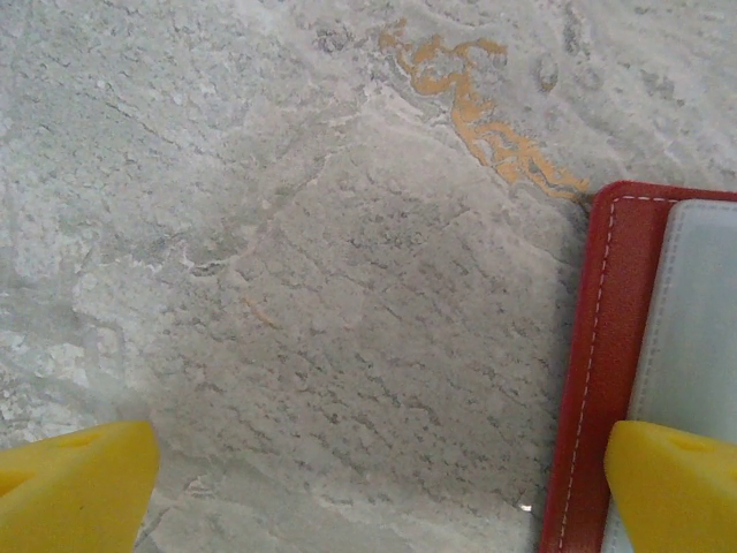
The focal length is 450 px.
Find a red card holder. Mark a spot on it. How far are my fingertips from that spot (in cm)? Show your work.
Where the fingertips would meet: pixel (380, 447), depth ≈ 9.3 cm
Red card holder: pixel (630, 210), depth ≈ 9.2 cm
Forward = object depth - fingertip depth = 9.2 - 9.3 = -0.1 cm
Right of the fingertips ≈ 5.2 cm
Down from the fingertips ≈ -4.9 cm
Distance = sqrt(forward^2 + right^2 + down^2) = sqrt((-0.1)^2 + 5.2^2 + (-4.9)^2) = 7.1 cm
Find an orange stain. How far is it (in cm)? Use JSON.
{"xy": [500, 149], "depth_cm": 10.0}
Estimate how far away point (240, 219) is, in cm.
10.5
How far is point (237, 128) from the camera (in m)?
0.104
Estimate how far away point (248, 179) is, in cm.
10.4
